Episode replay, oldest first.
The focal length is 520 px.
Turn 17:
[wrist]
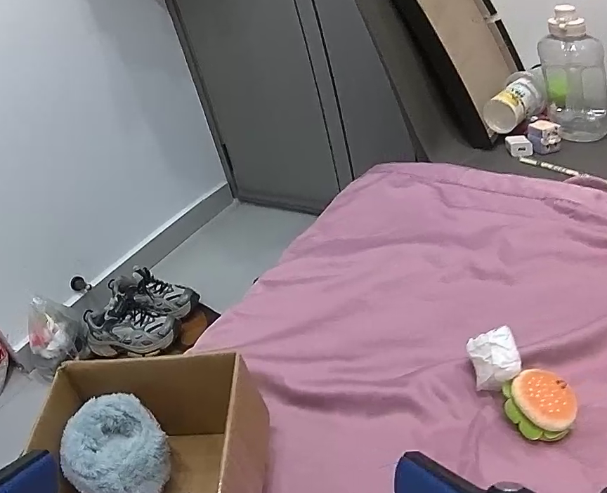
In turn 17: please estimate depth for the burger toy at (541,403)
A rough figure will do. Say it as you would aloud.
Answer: thirty-five centimetres
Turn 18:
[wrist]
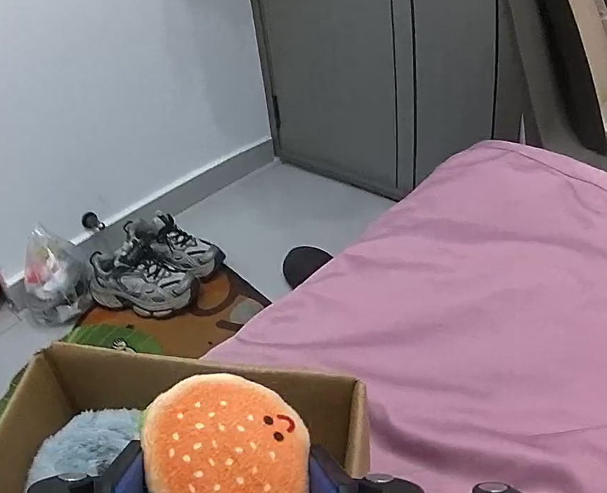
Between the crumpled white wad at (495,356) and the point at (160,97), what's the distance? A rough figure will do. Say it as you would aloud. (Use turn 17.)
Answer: one hundred forty-two centimetres
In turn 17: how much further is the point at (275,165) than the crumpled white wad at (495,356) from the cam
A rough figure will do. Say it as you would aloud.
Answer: one hundred thirty centimetres
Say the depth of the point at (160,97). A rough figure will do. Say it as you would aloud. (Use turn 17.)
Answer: one hundred fifty-five centimetres
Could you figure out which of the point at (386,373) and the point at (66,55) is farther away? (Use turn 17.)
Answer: the point at (66,55)
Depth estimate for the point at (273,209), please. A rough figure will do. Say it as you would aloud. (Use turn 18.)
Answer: one hundred forty-five centimetres
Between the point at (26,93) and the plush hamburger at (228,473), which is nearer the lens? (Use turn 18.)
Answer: the plush hamburger at (228,473)
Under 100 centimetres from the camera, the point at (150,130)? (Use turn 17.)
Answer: no
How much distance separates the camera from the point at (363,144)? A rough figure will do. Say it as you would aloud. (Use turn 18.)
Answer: one hundred forty-five centimetres
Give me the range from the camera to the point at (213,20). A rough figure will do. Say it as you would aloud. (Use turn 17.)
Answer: one hundred forty-six centimetres
